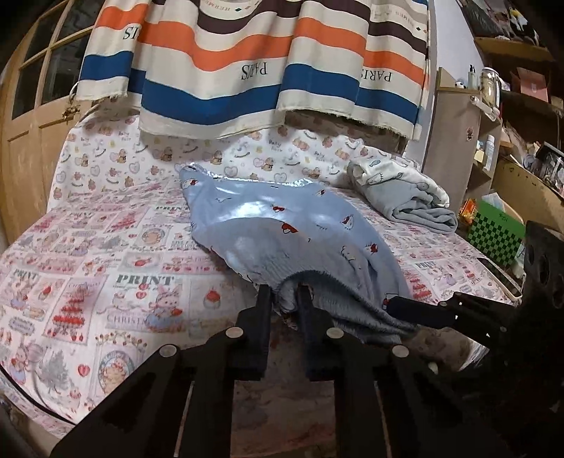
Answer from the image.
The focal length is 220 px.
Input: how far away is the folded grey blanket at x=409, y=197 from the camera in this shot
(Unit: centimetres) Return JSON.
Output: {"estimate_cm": 41.0}
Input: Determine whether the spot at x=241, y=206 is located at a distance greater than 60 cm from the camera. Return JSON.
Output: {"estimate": false}
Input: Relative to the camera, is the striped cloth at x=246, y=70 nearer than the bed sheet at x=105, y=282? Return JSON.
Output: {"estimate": false}
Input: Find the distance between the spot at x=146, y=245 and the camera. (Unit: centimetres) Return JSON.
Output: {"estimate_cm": 19.7}
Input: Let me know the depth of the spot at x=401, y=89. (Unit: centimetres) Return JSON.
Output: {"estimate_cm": 43.4}
